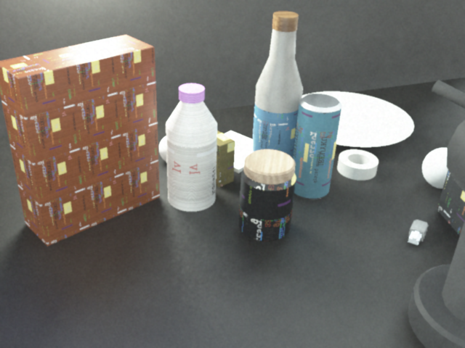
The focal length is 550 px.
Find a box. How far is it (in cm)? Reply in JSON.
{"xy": [82, 133], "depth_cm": 59.7}
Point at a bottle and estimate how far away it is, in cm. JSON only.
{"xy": [191, 151], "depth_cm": 65.2}
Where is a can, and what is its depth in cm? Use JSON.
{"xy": [315, 144], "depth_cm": 68.4}
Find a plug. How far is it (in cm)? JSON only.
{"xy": [417, 231], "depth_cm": 65.8}
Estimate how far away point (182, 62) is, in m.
0.926
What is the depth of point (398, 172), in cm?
80.3
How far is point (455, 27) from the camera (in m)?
1.112
